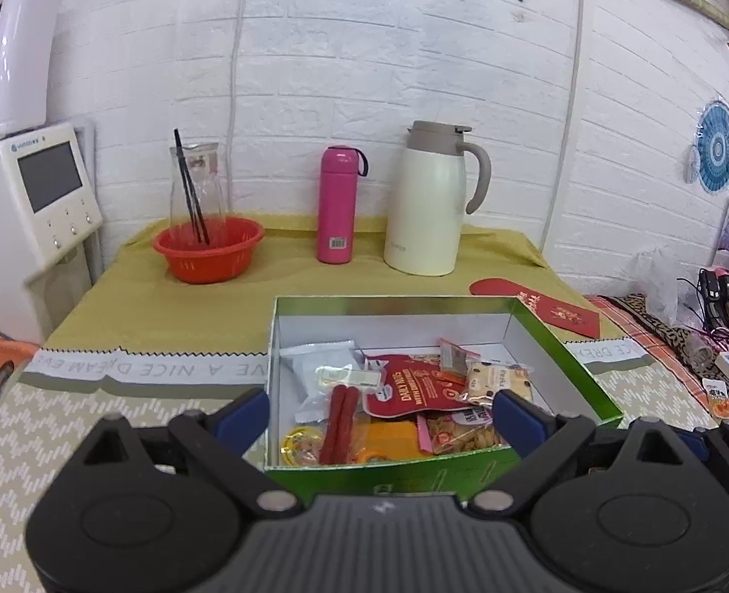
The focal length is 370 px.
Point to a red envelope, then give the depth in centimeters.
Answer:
(559, 310), 54.0 centimeters

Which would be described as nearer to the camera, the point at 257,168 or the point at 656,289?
the point at 257,168

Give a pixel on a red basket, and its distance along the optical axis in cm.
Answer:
(212, 255), 48.4 cm

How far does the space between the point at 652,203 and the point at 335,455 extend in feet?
3.330

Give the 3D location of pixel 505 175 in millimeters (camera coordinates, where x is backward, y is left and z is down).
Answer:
(-687, -285, -249)

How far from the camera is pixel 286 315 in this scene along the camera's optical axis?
378mm

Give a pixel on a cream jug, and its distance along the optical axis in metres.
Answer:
[433,199], 0.572 metres

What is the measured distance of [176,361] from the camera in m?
0.364

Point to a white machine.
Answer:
[38,196]

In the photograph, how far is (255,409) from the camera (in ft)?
0.407

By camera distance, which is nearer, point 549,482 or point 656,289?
point 549,482

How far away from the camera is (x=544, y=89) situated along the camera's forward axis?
603mm

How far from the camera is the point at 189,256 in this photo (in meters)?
0.477

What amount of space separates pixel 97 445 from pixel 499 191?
30.04 inches

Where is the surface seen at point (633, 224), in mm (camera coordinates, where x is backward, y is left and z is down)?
(-777, -709, -198)

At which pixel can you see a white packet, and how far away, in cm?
(321,370), 32.6 cm

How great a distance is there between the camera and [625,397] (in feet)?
1.157

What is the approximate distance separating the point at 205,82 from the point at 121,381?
1.662ft

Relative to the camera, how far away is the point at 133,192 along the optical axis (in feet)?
1.940

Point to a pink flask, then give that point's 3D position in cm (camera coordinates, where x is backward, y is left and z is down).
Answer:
(338, 204), at (-59.6, 4.3, -15.2)

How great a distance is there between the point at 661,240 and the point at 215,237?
113.4 centimetres

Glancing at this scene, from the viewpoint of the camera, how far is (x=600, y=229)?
77.1cm

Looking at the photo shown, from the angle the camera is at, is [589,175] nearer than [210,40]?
No
